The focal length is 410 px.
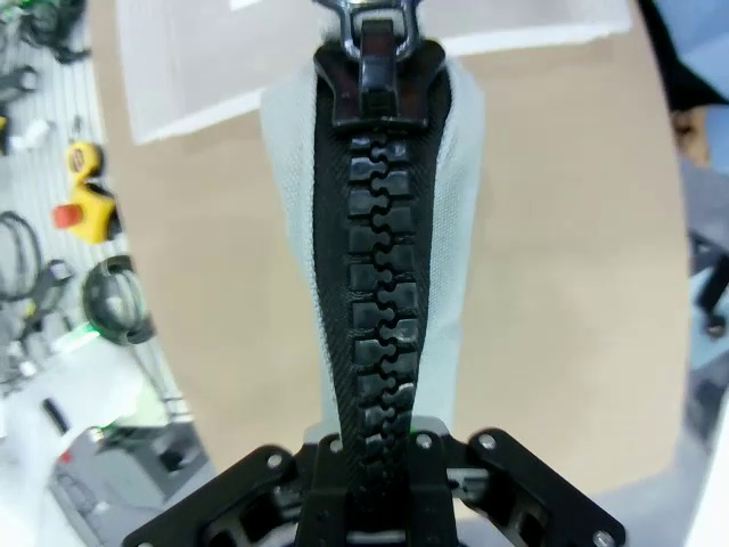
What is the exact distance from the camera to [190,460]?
4.672 feet

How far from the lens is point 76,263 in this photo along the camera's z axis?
1.981 feet

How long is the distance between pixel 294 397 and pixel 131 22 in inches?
16.84

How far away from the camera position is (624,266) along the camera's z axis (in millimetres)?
347

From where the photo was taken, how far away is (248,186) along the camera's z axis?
1.268 feet

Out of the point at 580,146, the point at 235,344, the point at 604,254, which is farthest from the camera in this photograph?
the point at 235,344

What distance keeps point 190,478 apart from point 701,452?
7.226 feet

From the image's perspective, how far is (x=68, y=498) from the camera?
6.494ft

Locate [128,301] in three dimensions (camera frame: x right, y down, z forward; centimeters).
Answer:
(-37.8, 3.1, 58.6)

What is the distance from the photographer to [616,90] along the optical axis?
0.31 m

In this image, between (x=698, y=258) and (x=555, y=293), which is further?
(x=698, y=258)

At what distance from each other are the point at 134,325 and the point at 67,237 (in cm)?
21.8

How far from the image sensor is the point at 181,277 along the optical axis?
42.5 centimetres

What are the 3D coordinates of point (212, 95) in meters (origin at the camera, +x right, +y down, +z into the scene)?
(-0.152, -0.186, 0.365)

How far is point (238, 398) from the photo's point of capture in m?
0.46

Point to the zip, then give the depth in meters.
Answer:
[376, 286], 0.089 meters

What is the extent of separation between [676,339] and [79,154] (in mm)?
832

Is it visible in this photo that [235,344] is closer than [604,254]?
No
